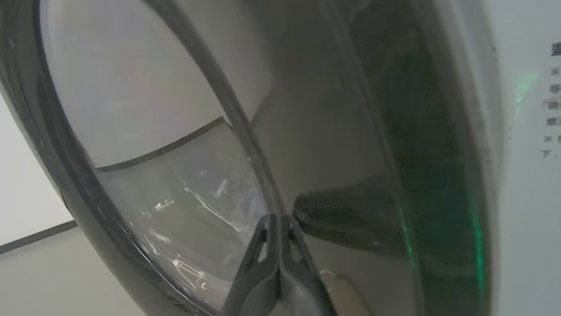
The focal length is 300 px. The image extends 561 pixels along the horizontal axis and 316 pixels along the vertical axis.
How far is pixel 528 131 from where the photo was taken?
0.13 meters

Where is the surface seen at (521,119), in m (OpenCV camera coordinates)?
(0.103, -0.017, 0.129)

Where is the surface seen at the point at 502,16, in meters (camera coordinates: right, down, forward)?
(0.085, -0.055, 0.116)

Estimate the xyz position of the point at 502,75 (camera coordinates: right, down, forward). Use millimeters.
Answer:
(91, -34, 125)

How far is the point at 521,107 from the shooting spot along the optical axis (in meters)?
0.13

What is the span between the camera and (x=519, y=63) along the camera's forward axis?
120 millimetres

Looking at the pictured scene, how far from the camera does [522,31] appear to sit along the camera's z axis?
115 mm

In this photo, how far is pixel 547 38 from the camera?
0.11 m

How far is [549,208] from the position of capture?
0.14m

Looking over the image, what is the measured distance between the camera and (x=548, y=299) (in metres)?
0.16

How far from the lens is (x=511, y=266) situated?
0.16 metres

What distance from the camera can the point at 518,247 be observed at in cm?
15.3
